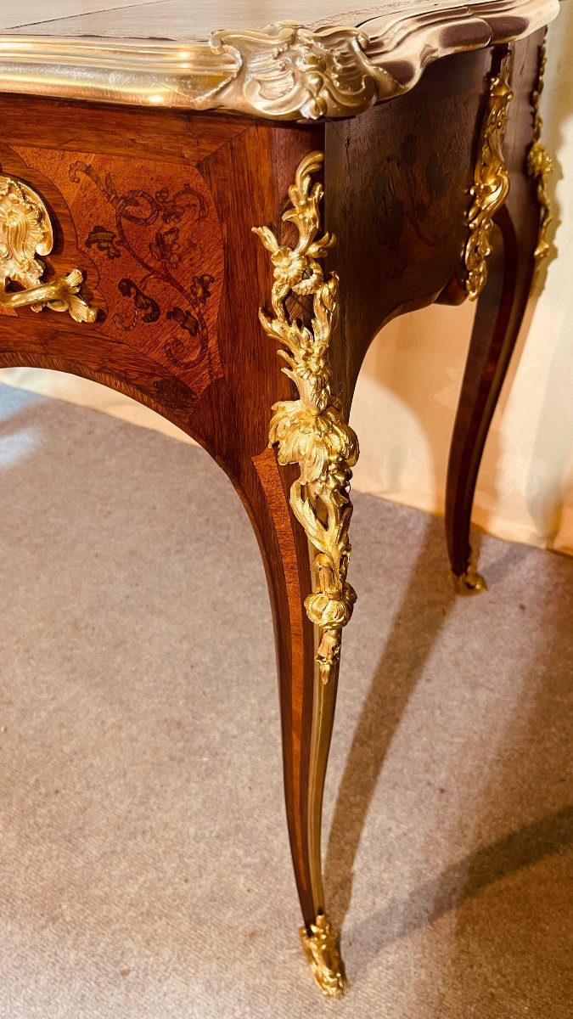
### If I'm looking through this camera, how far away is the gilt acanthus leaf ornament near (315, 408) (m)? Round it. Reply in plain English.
Seen from the camera, the gilt acanthus leaf ornament near (315, 408) lies at a depth of 0.81 metres.

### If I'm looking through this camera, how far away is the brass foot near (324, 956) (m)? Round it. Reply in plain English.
Seen from the camera, the brass foot near (324, 956) lies at a depth of 1.13 metres.

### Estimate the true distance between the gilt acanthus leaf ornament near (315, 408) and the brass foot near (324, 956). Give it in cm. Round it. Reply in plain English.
The estimated distance from the brass foot near (324, 956) to the gilt acanthus leaf ornament near (315, 408) is 57 centimetres.

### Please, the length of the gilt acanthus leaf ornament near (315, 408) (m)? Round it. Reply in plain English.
In the real world, the longest dimension of the gilt acanthus leaf ornament near (315, 408) is about 0.34 metres.

